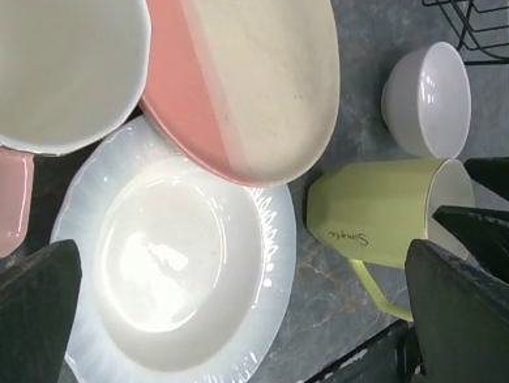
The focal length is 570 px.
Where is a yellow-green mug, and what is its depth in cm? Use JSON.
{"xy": [372, 204], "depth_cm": 40.2}
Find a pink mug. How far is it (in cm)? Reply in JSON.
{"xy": [3, 34], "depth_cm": 25.5}
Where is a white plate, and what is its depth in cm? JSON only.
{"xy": [180, 234], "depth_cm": 35.3}
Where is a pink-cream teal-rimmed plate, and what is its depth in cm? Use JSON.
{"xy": [242, 93], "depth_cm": 34.8}
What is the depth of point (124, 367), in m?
0.30
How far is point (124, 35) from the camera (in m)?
0.21
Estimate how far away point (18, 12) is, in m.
0.24
